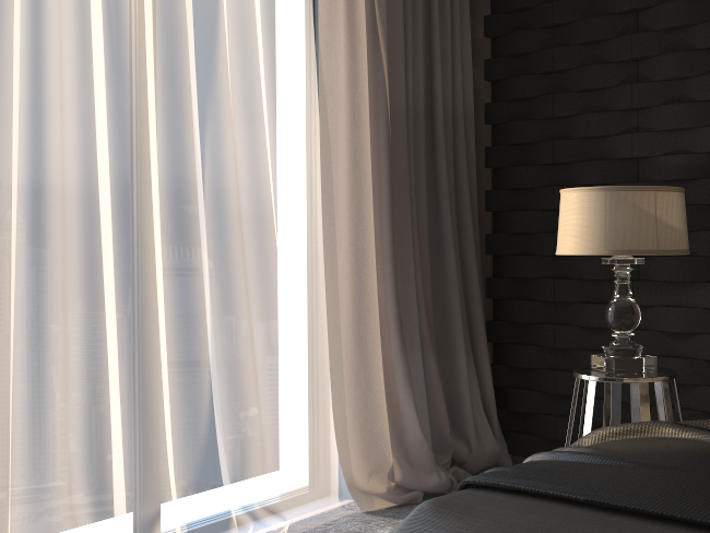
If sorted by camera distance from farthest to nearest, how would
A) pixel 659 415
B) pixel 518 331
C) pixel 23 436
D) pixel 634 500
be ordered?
pixel 518 331 → pixel 659 415 → pixel 23 436 → pixel 634 500

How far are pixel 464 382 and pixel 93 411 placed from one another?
5.46ft

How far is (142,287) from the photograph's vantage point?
3095 mm

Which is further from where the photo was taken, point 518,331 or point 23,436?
point 518,331

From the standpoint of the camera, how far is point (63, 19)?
2918 millimetres

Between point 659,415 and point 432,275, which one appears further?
point 432,275

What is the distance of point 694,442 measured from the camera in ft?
6.38

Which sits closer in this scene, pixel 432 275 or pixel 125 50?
pixel 125 50

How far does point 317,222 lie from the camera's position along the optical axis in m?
3.74

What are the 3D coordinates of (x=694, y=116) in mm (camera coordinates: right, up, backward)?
(1296, 578, -3538)

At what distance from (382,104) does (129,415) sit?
1560 millimetres

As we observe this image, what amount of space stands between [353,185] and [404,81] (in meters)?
0.53

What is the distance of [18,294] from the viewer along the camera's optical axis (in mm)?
2879

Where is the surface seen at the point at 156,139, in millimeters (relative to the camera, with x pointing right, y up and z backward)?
(-628, 411, -3230)

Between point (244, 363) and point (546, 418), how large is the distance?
1.42 m

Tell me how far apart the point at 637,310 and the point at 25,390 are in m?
1.92

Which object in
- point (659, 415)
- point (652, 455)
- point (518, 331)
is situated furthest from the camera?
point (518, 331)

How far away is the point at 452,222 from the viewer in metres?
4.28

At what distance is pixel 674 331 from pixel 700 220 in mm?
447

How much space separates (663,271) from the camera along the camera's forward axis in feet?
12.0

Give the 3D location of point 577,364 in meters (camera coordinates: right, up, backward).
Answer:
(0.94, -0.42, -4.00)

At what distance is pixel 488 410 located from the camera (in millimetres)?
4278

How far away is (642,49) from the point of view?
12.1 feet
